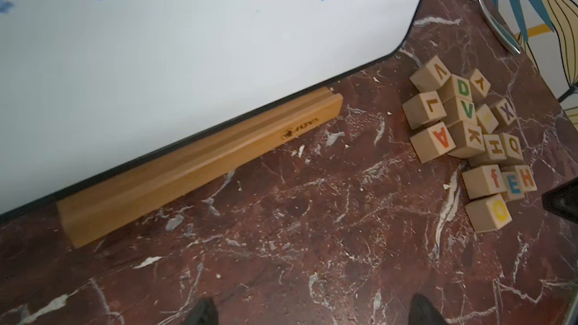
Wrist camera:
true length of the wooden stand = 18.8 cm
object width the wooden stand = 2.5 cm
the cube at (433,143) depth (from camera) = 33.6 cm
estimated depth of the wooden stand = 17.0 cm
